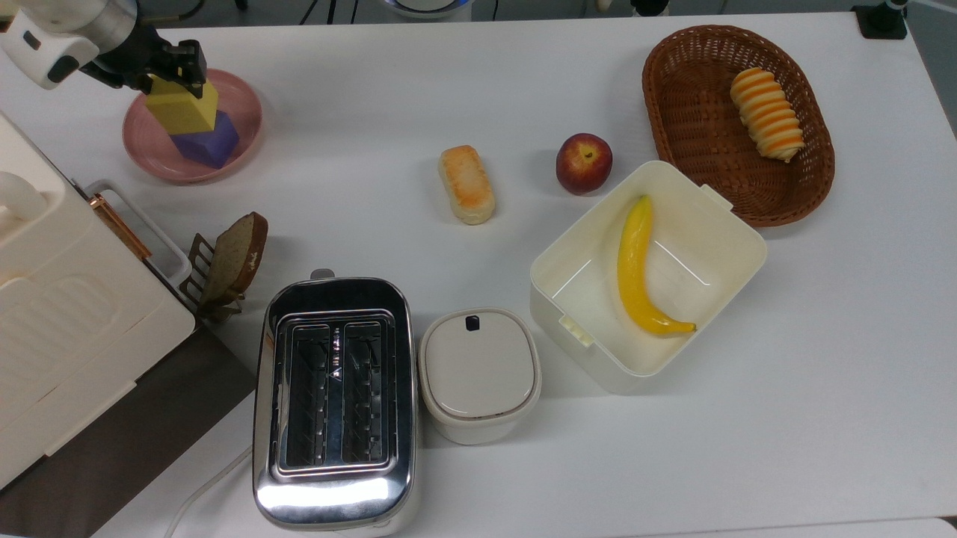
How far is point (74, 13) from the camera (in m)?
0.605
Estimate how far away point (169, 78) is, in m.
0.777
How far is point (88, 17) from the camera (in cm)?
61.5
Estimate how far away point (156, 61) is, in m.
0.748
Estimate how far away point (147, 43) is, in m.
0.707
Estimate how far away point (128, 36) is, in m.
0.680
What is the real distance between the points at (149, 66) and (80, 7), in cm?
14.3
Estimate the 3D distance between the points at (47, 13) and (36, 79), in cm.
7.5
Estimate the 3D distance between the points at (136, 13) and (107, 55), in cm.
5.3
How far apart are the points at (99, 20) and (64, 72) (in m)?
0.070
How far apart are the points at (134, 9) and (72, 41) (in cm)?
7.1
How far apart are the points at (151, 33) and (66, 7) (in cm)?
11.8
